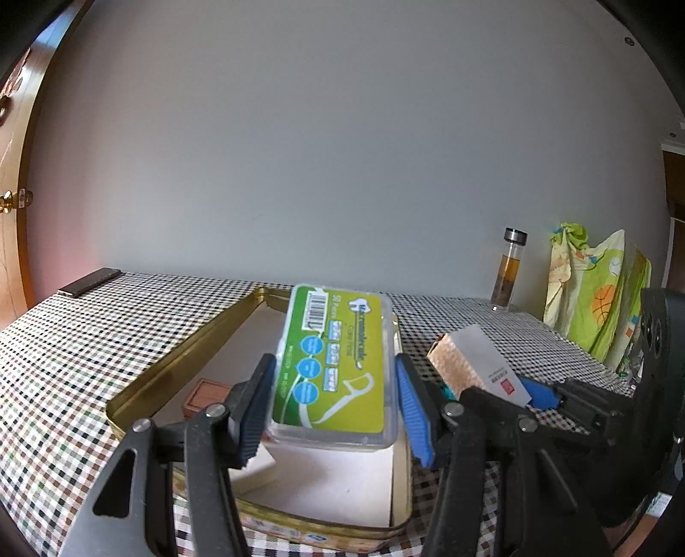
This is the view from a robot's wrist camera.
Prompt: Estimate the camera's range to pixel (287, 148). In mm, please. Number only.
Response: 465

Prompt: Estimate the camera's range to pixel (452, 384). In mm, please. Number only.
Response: 159

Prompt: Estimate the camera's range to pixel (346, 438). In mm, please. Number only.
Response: 86

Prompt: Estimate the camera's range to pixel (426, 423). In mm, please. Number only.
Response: 71

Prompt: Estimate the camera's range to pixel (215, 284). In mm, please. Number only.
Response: 482

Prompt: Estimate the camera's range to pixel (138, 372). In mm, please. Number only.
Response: 211

